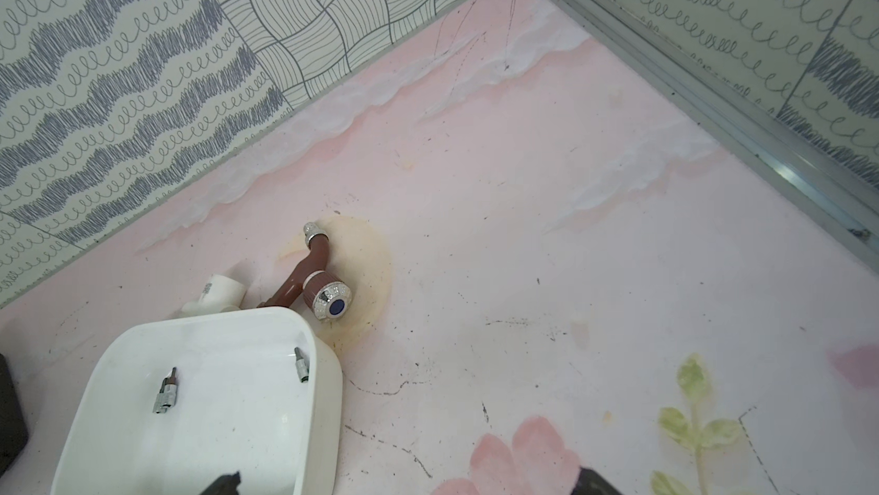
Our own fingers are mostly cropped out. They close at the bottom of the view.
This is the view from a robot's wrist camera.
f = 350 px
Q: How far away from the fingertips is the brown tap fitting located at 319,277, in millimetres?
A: Right now, the brown tap fitting located at 319,277 is 240 mm from the gripper tips.
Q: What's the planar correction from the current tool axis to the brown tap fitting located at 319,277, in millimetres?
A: To line the gripper up with the brown tap fitting located at 319,277 in its own frame, it should move 77 mm left and 44 mm down.
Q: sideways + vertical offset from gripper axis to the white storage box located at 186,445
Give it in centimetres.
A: In the end effector's frame, pointing the fingers straight at the white storage box located at 186,445 calls for a shift of 20.7 cm left and 18.5 cm down.
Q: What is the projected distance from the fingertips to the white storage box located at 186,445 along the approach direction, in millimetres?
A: Only counting the approach direction, the white storage box located at 186,445 is forward of the fingertip plane by 174 mm.
